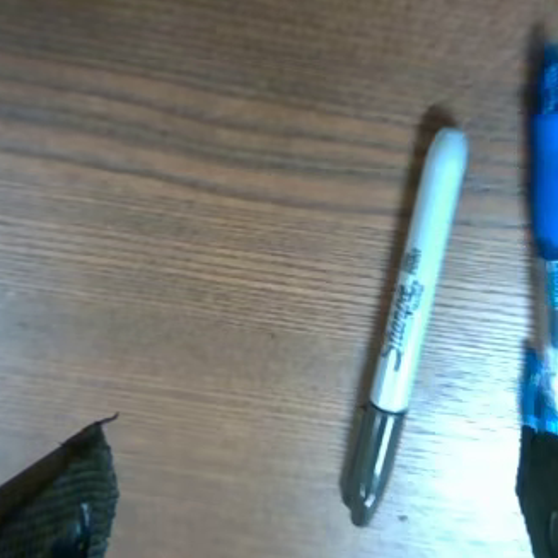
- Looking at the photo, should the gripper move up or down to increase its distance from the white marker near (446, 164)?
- down
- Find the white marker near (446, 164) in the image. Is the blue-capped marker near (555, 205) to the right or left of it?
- right
